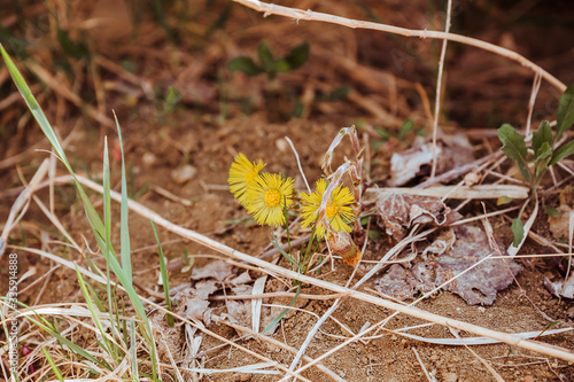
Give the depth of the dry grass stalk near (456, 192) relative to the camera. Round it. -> 36 centimeters
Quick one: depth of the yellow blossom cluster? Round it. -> 31 centimeters
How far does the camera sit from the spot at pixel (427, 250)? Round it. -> 33 centimeters
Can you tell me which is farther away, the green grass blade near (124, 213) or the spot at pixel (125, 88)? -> The spot at pixel (125, 88)
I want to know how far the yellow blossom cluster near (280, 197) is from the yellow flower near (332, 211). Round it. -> 3 centimeters
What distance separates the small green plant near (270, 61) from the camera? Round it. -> 46 centimeters
